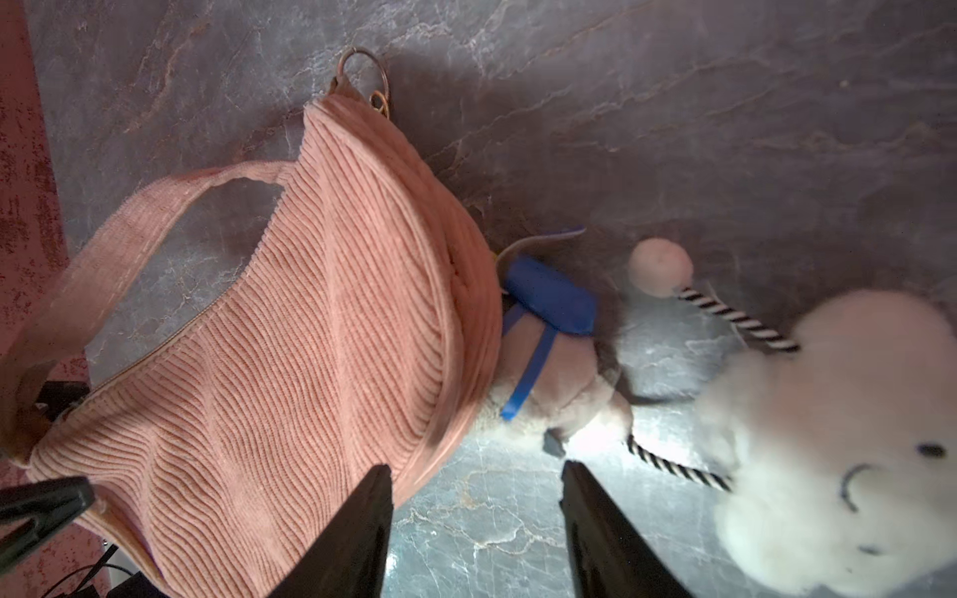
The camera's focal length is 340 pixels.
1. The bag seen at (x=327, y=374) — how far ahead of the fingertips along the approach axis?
6.2 cm.
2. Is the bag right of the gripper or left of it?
Left.
